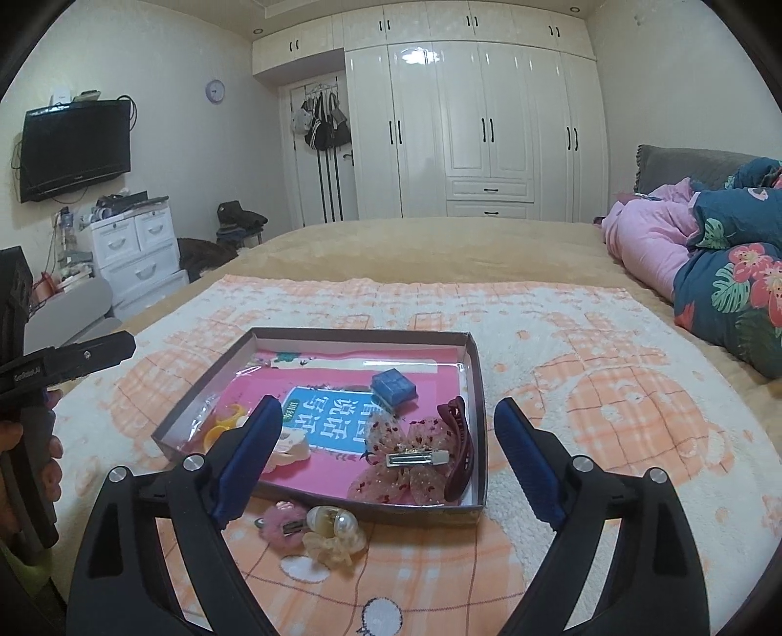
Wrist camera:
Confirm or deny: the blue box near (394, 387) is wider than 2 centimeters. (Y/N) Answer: Y
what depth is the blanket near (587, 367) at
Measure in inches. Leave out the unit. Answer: 12.3
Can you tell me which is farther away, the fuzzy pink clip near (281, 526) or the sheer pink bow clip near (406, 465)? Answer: sheer pink bow clip
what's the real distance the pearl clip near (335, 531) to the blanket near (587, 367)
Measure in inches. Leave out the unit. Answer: 13.0
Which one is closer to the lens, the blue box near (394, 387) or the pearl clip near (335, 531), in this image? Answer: pearl clip
